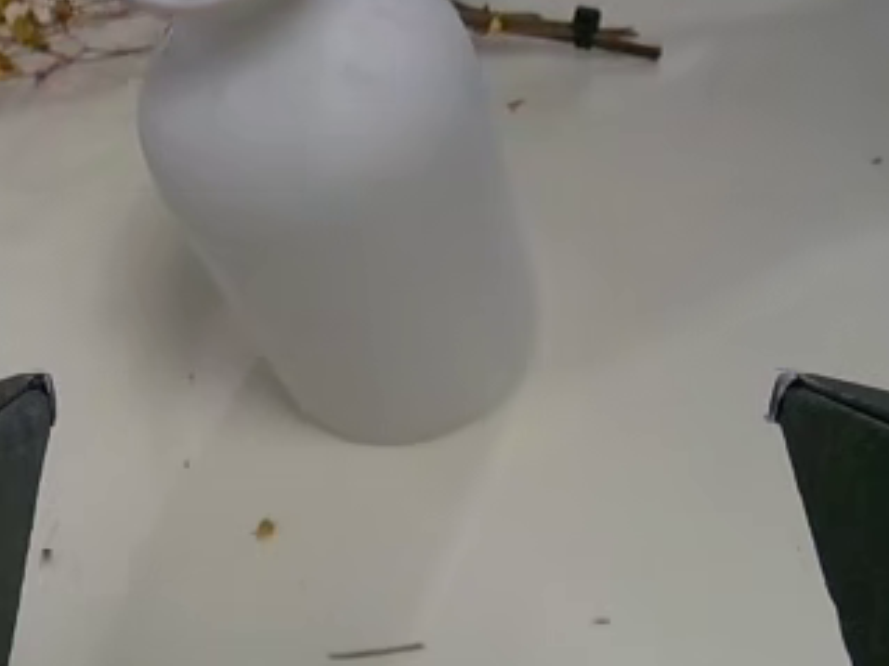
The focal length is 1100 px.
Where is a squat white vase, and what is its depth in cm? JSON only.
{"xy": [316, 118], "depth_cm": 21.6}
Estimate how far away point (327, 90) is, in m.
0.214
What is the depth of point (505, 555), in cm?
26.7
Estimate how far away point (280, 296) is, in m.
0.249
